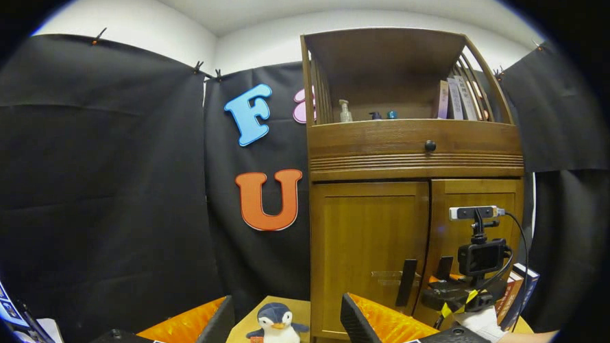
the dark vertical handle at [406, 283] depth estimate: 15 inches
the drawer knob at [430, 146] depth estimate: 16 inches
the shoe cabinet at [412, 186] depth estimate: 16 inches
